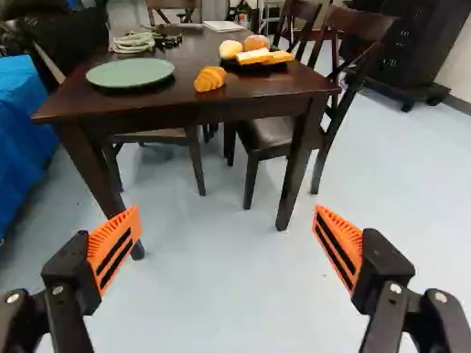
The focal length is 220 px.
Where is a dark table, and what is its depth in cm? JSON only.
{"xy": [189, 104], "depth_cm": 55.7}
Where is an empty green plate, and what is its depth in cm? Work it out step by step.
Position in the image: (131, 73)
Edge pixels: (86, 75), (172, 70)
Span in pixels = sqrt((172 - 86)**2 + (75 - 70)**2) = 86 px
True span ~ 24.8 cm
Distance = focal length * true span / span in pixels = 220 * 24.8 / 86 = 63.4 cm
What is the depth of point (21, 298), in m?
0.101
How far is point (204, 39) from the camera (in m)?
1.079
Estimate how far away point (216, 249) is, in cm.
98.4
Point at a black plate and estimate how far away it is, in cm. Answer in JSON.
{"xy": [240, 66], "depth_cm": 74.5}
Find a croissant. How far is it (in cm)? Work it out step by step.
Position in the image: (209, 79)
Edge pixels: (206, 66), (212, 90)
Span in pixels = sqrt((212 - 206)**2 + (90 - 66)**2) = 25 px
True span ~ 6.7 cm
Distance = focal length * true span / span in pixels = 220 * 6.7 / 25 = 59.0 cm
